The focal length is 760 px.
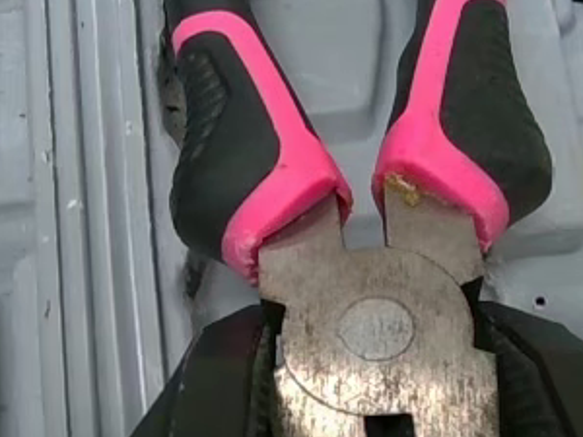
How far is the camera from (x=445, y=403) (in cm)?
8.0

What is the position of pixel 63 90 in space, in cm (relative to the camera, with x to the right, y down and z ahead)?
(-4.0, -2.3, 13.5)

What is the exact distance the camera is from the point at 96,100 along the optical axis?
0.136 metres

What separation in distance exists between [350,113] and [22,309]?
0.067m

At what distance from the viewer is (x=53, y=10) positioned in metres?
0.139

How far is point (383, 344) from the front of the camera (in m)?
0.084

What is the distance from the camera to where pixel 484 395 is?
8.0cm

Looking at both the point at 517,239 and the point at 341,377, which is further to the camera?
the point at 517,239

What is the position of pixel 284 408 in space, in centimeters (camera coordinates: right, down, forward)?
(-0.1, 2.1, 8.1)

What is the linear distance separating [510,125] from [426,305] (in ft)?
0.102

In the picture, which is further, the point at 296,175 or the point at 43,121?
the point at 43,121

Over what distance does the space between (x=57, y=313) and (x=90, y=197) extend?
0.84 inches

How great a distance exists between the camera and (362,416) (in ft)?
0.262

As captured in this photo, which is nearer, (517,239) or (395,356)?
(395,356)

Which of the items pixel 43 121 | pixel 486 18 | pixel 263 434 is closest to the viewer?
pixel 263 434

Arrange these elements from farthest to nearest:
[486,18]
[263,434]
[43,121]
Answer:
[43,121] → [486,18] → [263,434]

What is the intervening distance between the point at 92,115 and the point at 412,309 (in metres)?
0.075

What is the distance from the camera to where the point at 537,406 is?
2.82 inches

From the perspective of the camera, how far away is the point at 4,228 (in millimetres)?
135

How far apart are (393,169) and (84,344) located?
0.195ft

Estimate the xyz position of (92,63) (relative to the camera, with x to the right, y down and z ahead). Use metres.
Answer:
(-0.036, -0.028, 0.138)

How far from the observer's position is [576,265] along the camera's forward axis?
12.7cm
